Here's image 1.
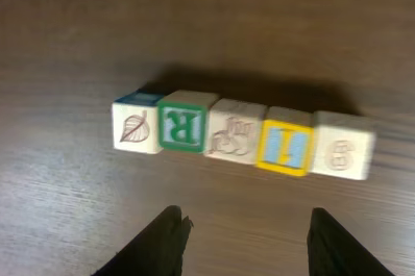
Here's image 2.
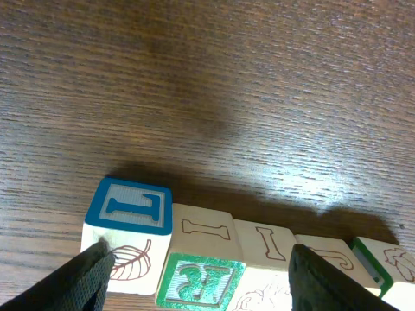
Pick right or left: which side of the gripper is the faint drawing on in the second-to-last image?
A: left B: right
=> A
